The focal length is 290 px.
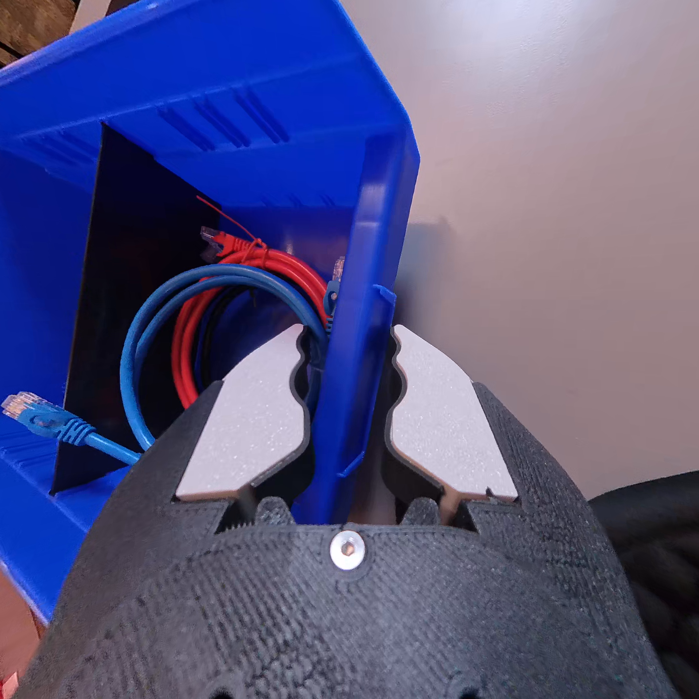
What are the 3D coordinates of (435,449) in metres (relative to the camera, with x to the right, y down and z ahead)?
(0.021, 0.025, 0.072)

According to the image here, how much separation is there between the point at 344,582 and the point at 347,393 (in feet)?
0.24

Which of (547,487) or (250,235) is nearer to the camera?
(547,487)

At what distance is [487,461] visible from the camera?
69mm

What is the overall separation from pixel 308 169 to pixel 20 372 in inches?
11.16

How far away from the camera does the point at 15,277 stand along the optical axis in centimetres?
22.6

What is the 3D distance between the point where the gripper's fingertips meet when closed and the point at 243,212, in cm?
12.6

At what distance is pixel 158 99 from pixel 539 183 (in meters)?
0.17

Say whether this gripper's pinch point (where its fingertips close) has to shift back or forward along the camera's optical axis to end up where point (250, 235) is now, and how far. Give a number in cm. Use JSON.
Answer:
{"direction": "forward", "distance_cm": 5.5}

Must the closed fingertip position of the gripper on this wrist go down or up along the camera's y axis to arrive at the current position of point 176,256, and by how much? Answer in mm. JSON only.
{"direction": "up", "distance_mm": 50}

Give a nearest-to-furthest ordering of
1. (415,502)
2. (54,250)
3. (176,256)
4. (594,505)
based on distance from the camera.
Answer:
1. (415,502)
2. (594,505)
3. (176,256)
4. (54,250)

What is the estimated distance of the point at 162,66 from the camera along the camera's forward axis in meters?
0.11

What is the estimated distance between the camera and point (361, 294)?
0.374ft

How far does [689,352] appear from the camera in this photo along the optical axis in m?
0.11

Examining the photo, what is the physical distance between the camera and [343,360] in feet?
0.39

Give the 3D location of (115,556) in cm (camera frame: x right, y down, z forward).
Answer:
(-4.1, 3.7, 5.2)

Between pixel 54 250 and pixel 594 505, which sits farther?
pixel 54 250

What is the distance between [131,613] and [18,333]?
11.98 inches

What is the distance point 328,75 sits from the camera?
0.10 m

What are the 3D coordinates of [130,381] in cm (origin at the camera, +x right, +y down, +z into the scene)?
(-11.7, 1.7, 15.7)

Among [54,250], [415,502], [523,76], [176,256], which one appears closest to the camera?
[415,502]

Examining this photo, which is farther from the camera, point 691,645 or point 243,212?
point 243,212

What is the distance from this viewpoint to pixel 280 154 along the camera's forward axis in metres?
0.14

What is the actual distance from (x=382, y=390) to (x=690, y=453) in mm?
123

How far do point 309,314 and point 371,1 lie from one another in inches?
7.58

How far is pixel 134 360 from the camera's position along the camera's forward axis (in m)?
0.16

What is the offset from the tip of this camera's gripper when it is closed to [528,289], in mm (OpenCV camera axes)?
(83, -19, -9)
